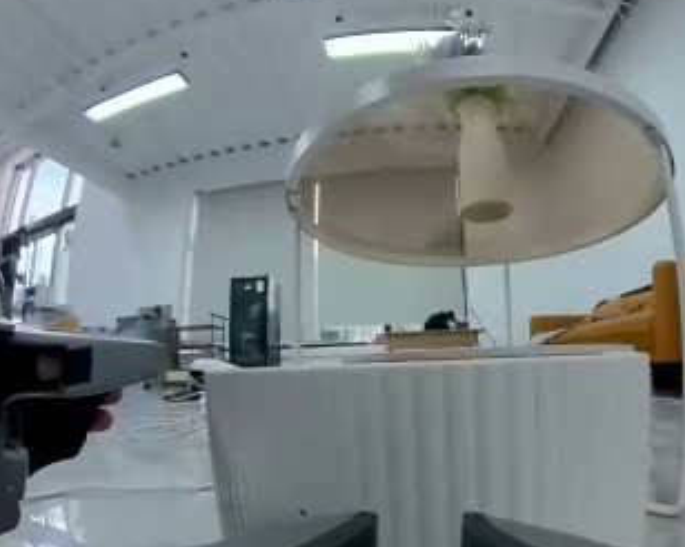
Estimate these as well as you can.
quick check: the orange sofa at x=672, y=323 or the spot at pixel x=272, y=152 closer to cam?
the orange sofa at x=672, y=323
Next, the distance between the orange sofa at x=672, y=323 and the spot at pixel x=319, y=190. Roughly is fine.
1.3 m
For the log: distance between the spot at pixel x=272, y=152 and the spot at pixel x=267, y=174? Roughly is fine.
0.3 m
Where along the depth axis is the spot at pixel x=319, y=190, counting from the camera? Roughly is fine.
0.5 m
